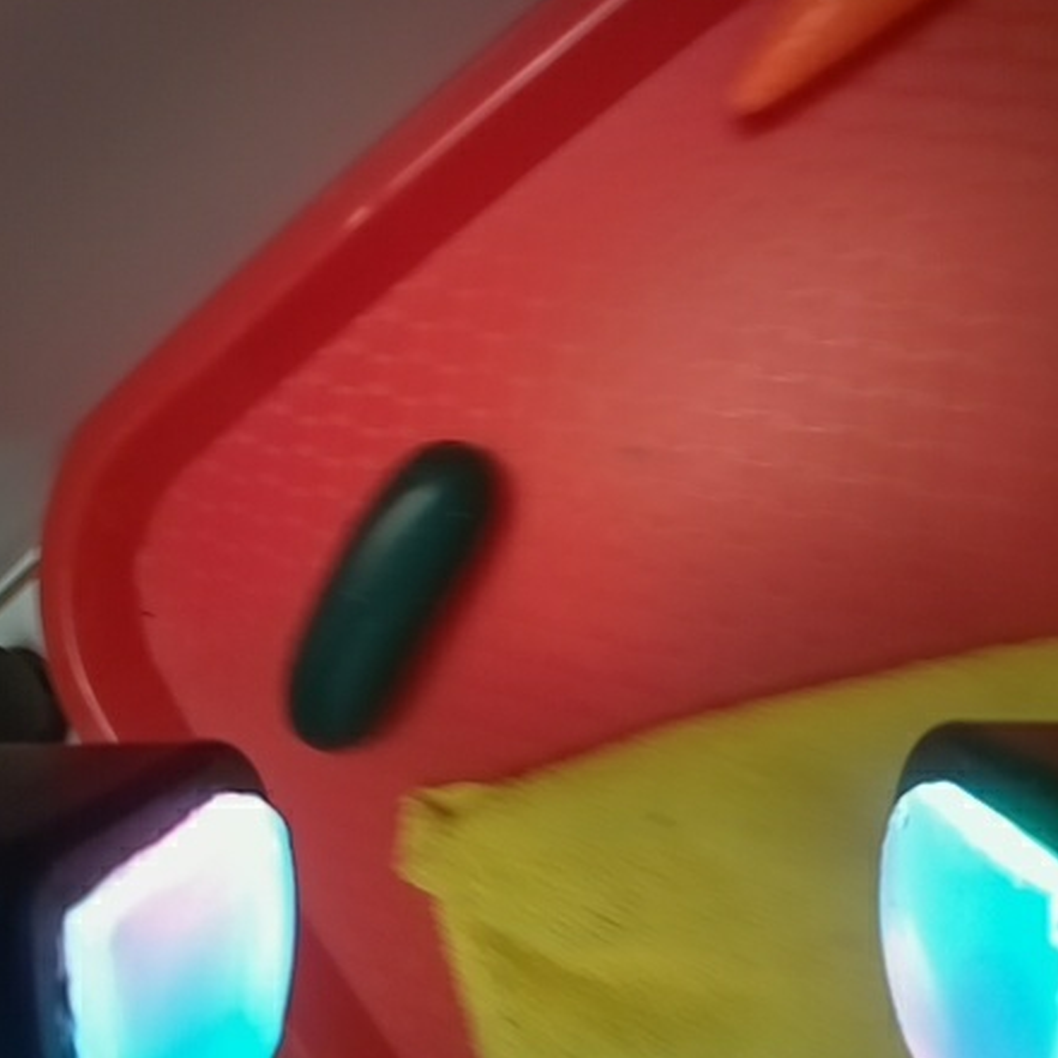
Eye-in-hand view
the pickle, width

0.027 metres

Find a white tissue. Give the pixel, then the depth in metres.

No white tissue in this image

